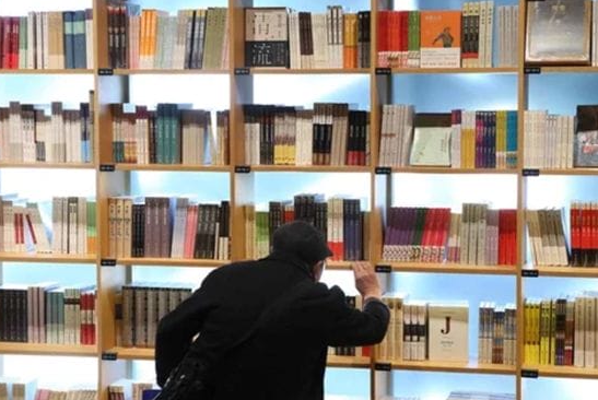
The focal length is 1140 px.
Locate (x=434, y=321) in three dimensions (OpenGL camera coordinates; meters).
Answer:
(0.62, -0.56, -5.24)

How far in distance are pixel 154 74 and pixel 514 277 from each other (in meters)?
2.00

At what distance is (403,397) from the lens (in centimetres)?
548

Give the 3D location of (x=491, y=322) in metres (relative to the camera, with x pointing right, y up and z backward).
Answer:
(0.88, -0.56, -5.18)

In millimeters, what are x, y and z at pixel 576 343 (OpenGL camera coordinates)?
(1244, -644, -5095)

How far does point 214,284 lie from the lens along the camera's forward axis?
12.6ft

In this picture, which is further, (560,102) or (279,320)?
(560,102)

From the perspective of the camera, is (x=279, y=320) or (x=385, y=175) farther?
(x=385, y=175)

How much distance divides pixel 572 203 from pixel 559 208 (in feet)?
0.31

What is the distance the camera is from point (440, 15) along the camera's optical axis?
16.9 feet

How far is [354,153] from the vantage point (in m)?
5.26

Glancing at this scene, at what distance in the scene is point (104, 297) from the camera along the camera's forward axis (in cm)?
549

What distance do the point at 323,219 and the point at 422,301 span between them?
0.62 m

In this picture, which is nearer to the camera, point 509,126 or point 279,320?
point 279,320

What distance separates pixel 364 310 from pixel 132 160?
1830 mm

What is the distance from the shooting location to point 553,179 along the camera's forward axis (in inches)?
214

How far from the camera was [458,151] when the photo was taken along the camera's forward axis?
17.0 ft

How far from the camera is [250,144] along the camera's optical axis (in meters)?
5.38

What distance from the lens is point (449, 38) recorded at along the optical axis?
5.12 meters

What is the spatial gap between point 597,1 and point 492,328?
5.02 ft

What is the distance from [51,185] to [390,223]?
1.85 metres
